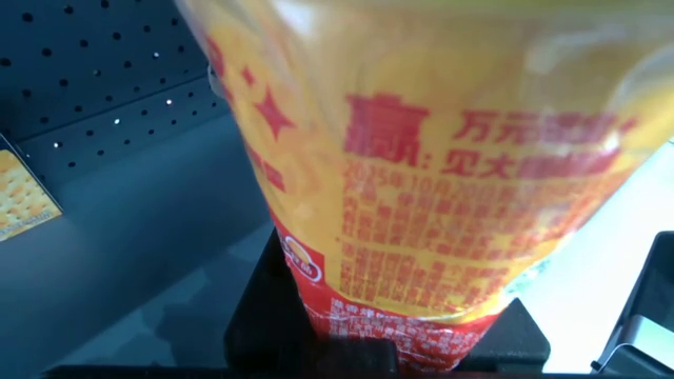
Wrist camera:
Tell me if the spot at pixel (176, 267) is nearer to the camera than 570 mm. (yes/no)
yes
Give me the range from the camera to the spot at pixel (88, 33). I need it in millimetres. Number only.
270
Give me the difference in range between the spot at pixel (142, 54) and the spot at pixel (64, 347), the first being farther. I need it in millimetres. Number only.
68
